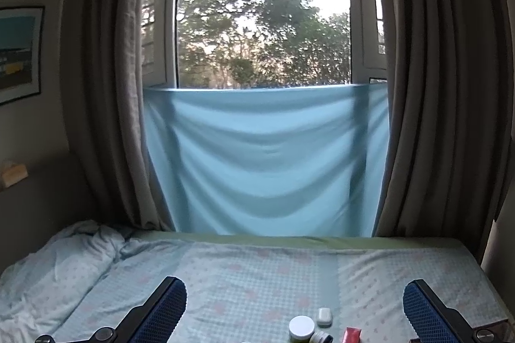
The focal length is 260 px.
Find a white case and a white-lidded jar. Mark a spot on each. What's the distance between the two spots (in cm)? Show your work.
White case: at (325, 316), depth ≈ 70.1 cm
White-lidded jar: at (300, 327), depth ≈ 63.1 cm
Gap in the image plane ≈ 7.3 cm
Depth gap = 70.1 − 63.1 = 7.0 cm
Total distance = √(gap in the image plane² + depth gap²) = √(7.3² + 7.0²) = 10.1 cm
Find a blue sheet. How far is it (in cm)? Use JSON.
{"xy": [266, 159], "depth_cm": 120.1}
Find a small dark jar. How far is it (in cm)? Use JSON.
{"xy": [322, 339], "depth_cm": 59.4}
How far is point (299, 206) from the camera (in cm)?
128.6
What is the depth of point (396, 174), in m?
0.970
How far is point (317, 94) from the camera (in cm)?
106.3
